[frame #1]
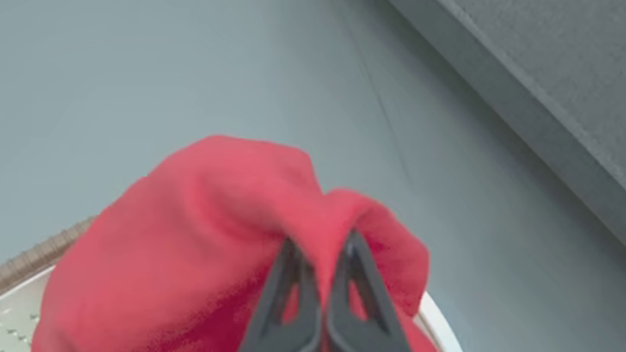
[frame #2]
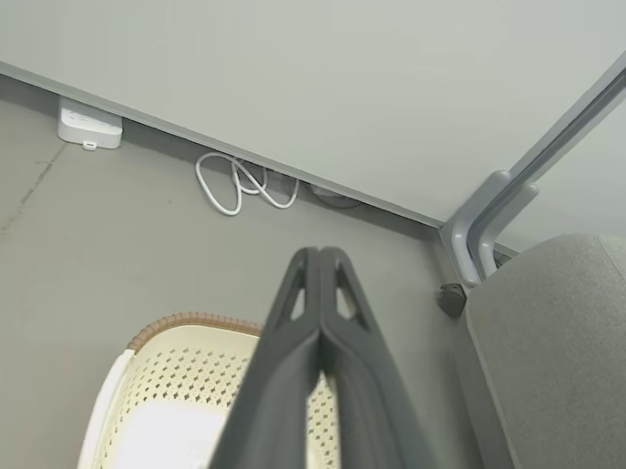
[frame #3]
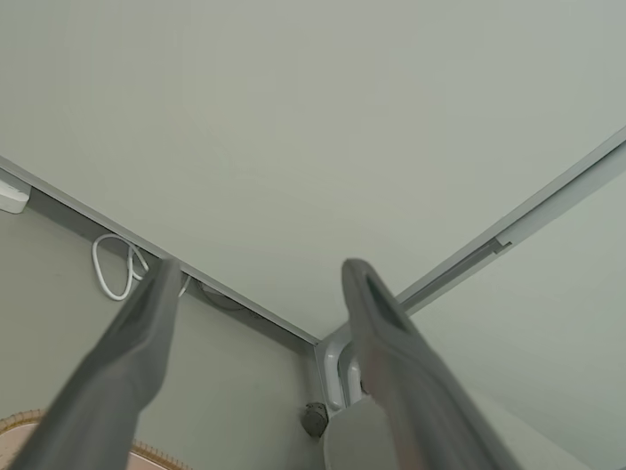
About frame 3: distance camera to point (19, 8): 539 mm
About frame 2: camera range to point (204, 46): 656 mm
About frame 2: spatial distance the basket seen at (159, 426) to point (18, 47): 567 mm
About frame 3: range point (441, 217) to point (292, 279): 306 mm
